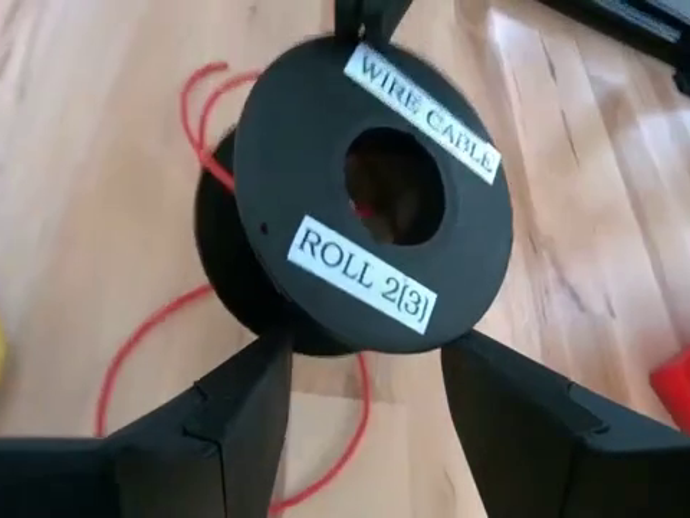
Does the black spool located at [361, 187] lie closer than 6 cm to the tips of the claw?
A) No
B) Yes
B
